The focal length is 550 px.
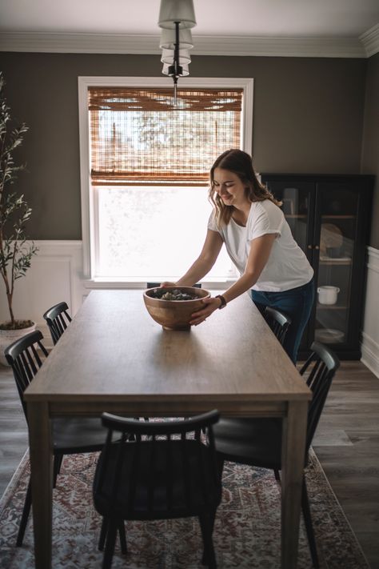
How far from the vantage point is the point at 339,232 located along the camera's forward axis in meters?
4.16

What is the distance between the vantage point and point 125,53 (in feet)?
13.5

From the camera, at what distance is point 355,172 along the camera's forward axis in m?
4.33

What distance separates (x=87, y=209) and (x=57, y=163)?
0.42 metres

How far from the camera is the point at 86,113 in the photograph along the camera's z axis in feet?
13.8

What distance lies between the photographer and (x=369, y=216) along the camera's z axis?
13.5 ft

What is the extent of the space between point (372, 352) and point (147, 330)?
2399 mm

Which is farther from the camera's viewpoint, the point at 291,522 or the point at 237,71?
the point at 237,71

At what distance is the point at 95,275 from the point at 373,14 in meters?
2.74

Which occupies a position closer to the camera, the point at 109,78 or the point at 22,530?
the point at 22,530

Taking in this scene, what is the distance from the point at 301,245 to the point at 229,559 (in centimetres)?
258

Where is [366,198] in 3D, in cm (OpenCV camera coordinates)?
(131, -64, 405)

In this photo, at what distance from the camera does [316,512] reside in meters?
2.32

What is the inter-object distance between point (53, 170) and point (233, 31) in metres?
1.70

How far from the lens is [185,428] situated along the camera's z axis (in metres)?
1.49

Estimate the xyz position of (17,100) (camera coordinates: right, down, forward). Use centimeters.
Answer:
(-131, -141, 418)

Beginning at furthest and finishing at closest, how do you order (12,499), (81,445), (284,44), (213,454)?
(284,44), (12,499), (81,445), (213,454)

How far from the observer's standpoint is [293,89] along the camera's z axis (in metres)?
4.22

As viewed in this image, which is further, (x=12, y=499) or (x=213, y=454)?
(x=12, y=499)

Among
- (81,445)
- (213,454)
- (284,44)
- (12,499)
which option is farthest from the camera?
(284,44)

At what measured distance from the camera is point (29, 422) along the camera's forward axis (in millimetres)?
1660

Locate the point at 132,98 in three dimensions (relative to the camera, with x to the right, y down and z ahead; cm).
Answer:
(-44, -142, 418)

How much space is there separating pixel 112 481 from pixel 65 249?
2.89 meters
